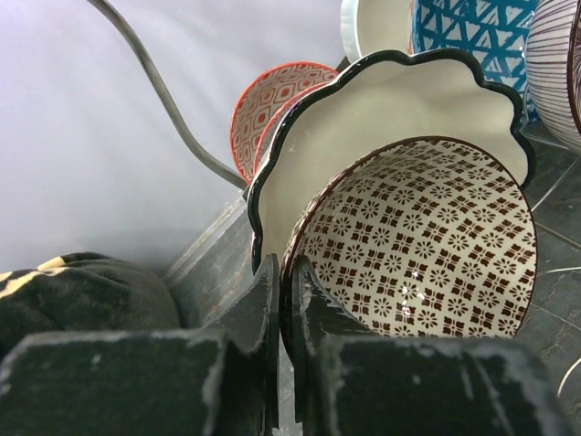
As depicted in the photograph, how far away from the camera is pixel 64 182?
0.45 m

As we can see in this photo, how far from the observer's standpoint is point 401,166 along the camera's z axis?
0.15 metres

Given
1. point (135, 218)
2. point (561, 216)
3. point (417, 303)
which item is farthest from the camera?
point (135, 218)

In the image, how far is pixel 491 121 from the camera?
0.16 m

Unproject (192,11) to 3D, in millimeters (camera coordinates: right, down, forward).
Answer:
(-101, -212, 364)

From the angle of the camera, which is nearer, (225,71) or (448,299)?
(448,299)

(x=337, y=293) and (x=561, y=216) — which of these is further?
(x=561, y=216)

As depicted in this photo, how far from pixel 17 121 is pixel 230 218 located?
27.5 cm

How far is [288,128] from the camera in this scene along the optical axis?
0.14m

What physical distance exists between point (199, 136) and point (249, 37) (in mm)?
133

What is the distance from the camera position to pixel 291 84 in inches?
12.39

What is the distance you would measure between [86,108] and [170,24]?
137mm

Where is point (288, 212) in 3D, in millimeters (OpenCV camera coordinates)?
(-1, -2, 153)

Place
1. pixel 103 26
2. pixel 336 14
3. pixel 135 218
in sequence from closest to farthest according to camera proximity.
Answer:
pixel 103 26, pixel 336 14, pixel 135 218

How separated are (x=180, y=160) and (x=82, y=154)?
4.51 inches

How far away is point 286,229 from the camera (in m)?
0.15

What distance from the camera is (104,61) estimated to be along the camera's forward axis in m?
0.38

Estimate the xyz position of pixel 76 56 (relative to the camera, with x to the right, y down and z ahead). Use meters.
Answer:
(-0.225, -0.170, 0.372)

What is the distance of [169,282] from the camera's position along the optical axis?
58.7cm

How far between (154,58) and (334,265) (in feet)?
1.09

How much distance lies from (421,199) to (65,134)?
42.0cm

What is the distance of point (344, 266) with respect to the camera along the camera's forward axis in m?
0.18

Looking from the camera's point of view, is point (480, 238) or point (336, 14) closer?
point (480, 238)
